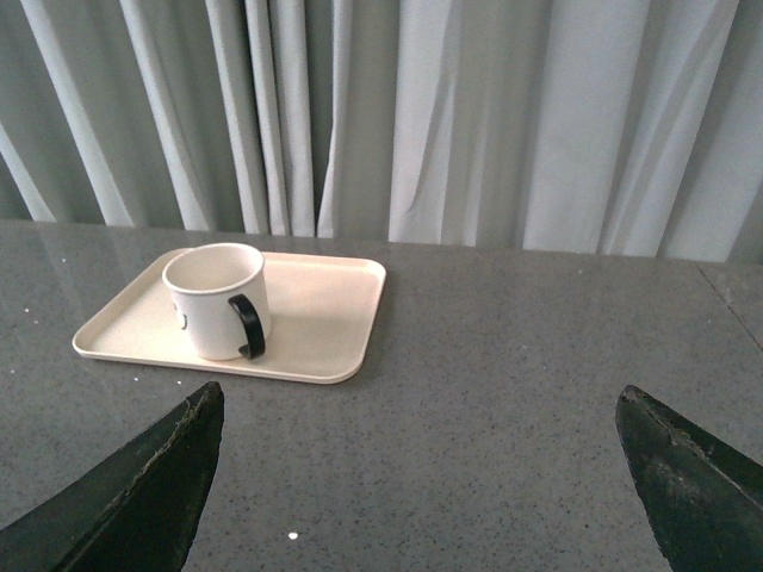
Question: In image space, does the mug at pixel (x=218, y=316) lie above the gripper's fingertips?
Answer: yes

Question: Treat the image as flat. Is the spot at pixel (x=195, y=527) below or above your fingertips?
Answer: below

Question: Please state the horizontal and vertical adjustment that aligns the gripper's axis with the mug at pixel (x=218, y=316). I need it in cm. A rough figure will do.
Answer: 16 cm left and 17 cm down

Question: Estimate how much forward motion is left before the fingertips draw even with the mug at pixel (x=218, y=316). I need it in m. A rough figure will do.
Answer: 0.29 m

